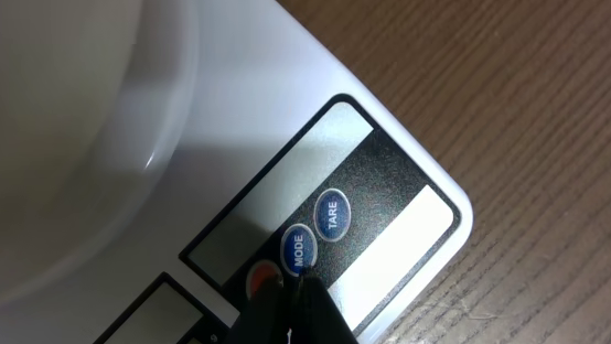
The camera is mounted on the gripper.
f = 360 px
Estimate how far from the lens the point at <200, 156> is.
10.1 cm.
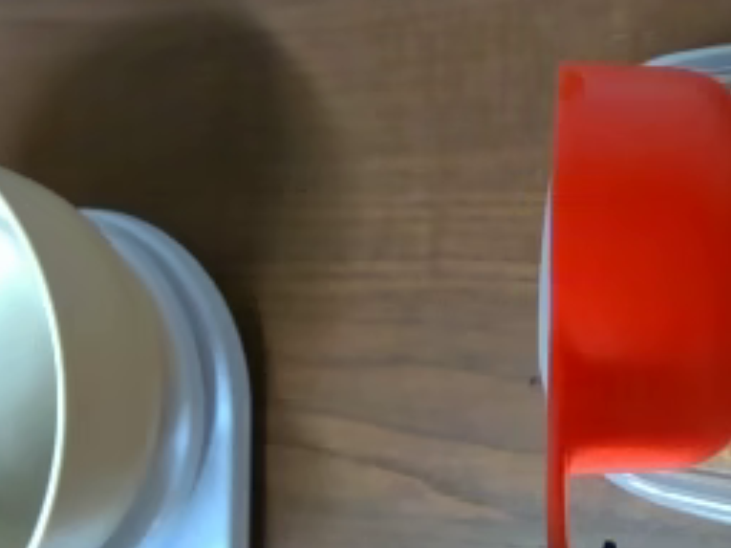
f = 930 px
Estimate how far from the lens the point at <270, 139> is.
37.5 cm.
